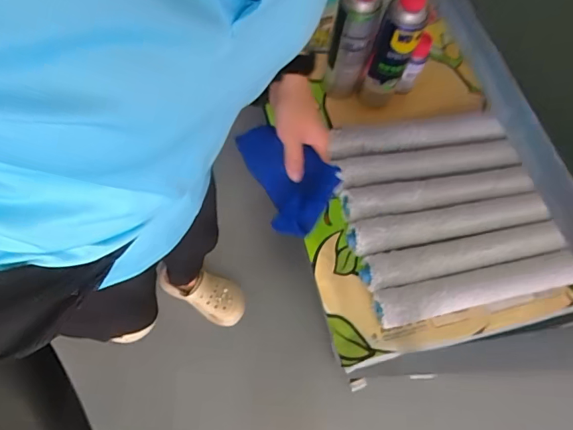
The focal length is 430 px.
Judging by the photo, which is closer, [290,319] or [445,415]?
[445,415]

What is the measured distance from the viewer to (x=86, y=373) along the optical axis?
3.930 feet

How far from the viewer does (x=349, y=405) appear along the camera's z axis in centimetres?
114.8

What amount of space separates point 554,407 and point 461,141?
0.473 metres

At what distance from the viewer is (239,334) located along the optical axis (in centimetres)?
131.4

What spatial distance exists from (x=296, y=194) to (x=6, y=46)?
36.5 cm

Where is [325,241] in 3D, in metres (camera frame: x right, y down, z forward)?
(0.061, 0.042, 0.676)

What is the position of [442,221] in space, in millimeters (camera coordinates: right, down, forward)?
(241, 10, 663)

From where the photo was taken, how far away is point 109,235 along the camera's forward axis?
13.93 inches

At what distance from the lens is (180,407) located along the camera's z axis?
122.2 centimetres

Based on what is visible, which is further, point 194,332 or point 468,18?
point 194,332

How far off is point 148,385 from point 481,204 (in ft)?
3.374

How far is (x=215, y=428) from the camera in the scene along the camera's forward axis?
3.918 feet

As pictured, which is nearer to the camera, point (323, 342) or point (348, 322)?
point (348, 322)

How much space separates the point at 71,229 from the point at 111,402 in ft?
3.452

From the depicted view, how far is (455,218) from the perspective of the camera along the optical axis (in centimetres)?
67.2

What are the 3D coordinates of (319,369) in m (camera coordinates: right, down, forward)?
(0.093, 0.433, 1.225)

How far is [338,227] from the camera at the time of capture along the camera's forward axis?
692 mm

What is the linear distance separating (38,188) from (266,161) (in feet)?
0.832

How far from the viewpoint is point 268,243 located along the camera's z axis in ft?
4.565

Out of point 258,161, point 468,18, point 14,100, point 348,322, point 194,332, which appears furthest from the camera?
point 194,332

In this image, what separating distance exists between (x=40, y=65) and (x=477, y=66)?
0.908 ft

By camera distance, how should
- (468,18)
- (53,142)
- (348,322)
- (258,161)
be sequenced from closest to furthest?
(53,142) → (468,18) → (258,161) → (348,322)
